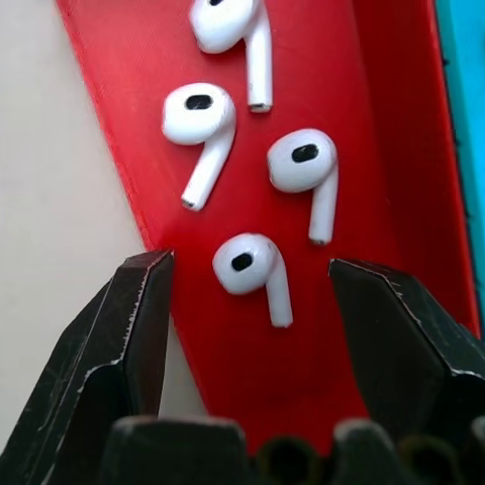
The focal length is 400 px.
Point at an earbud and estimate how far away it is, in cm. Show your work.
Location: (302, 161)
Edges: (275, 186), (336, 186)
Size in pixels = 336 - 275 = 61 px
True size ~ 1.5 cm
Depth = focal length * true size / size in pixels = 400 * 1.5 / 61 = 9.8 cm
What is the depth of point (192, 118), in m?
0.090
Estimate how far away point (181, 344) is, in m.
0.108
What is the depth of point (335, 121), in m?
0.101
